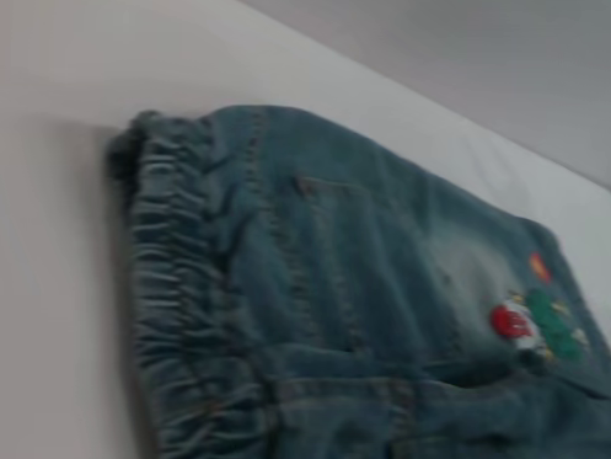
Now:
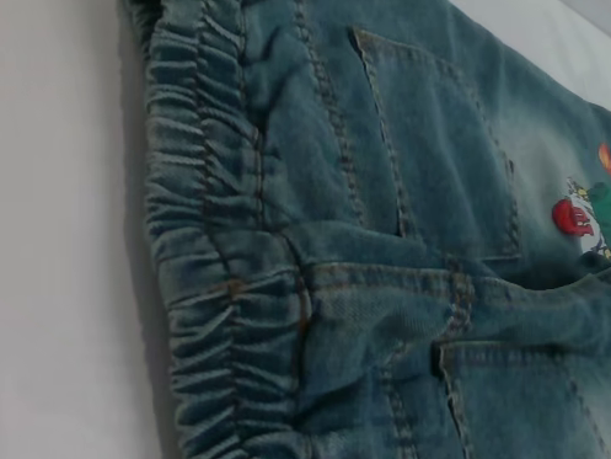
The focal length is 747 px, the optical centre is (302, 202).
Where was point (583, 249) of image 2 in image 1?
[520, 348]
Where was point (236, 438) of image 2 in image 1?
out of view
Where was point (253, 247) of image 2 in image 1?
[224, 371]
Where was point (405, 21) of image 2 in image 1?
[341, 165]
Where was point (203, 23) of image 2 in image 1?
[172, 192]
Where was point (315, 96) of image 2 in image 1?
[268, 238]
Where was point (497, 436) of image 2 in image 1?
out of view
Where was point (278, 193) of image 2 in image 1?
[243, 323]
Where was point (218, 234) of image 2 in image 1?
[195, 362]
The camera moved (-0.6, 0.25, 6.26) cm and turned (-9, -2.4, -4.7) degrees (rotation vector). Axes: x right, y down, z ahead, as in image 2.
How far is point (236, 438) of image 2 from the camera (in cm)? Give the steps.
Same point in image 1: out of view, so can't triangulate
Depth ≈ 22.5 cm
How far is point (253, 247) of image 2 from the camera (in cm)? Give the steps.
Same point in image 1: (224, 371)
Lens distortion: small
With the camera's turn undone = (224, 371) rotated by (9, 2.4, 4.7) degrees = (248, 245)
Shift in x = 248 - 253 = -5 px, too small to triangulate
Depth ≈ 24.2 cm
